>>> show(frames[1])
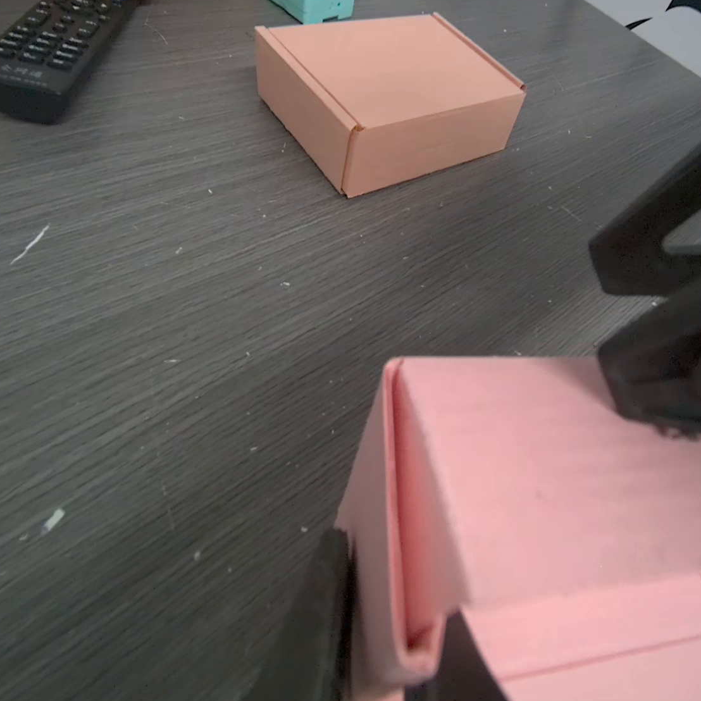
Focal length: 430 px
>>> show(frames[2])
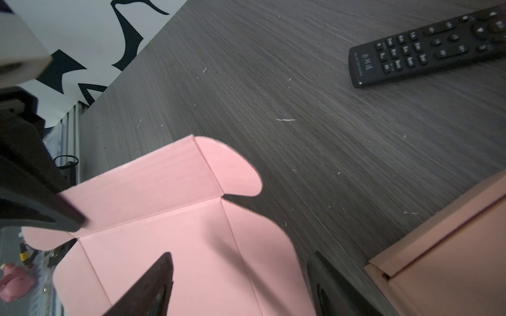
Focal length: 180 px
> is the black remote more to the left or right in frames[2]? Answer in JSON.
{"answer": "right"}
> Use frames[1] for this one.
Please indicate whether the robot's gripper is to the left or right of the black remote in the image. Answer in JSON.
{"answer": "right"}
